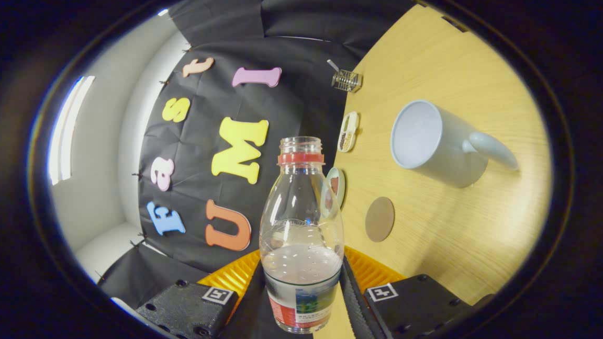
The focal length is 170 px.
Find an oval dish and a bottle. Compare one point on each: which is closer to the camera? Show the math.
Oval dish: pixel (348, 131), depth ≈ 58.4 cm
Bottle: pixel (302, 238), depth ≈ 9.6 cm
Depths: 9.6 < 58.4
Closer to the camera: bottle
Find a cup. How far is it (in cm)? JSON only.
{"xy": [439, 144], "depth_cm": 9.3}
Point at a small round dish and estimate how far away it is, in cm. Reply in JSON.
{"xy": [336, 185], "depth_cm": 53.5}
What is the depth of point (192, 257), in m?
0.905
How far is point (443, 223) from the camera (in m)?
0.153
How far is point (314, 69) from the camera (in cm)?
74.1
